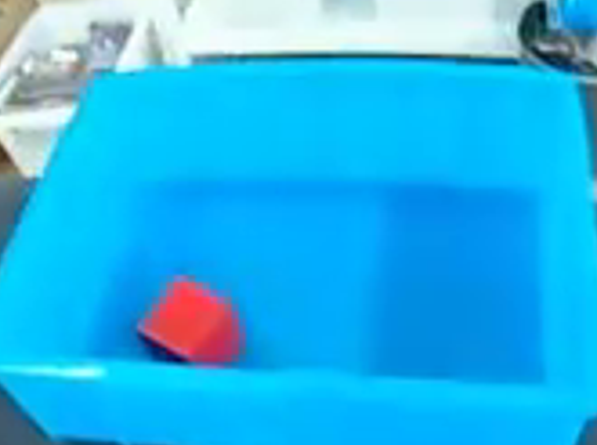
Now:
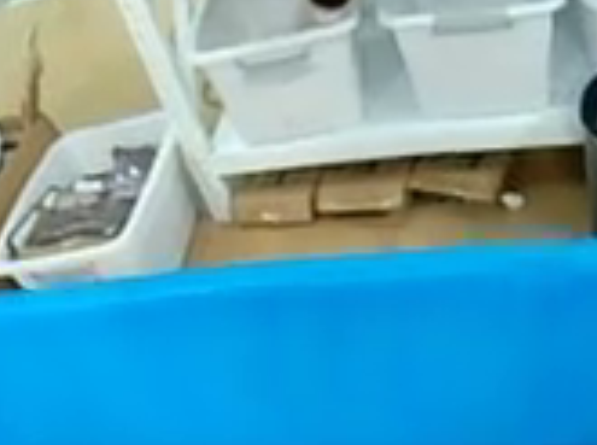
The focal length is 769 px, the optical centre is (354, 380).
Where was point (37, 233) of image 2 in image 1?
[17, 93]
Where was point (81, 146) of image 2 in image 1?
[59, 18]
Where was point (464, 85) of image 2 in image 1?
out of view
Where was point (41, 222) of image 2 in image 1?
[20, 84]
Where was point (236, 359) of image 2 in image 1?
[312, 119]
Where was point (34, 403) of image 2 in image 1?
[173, 142]
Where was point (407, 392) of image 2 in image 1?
[402, 145]
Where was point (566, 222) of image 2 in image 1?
hidden
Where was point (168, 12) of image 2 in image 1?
out of view
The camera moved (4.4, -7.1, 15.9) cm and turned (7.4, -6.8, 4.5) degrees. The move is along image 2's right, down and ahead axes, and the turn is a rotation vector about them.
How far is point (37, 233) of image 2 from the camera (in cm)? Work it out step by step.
Same point in image 1: (17, 93)
Lens distortion: too large to triangulate
Depth by eye ≈ 137.9 cm
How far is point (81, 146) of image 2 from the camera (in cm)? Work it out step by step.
Same point in image 1: (59, 18)
Lens distortion: too large to triangulate
Depth by eye ≈ 148.8 cm
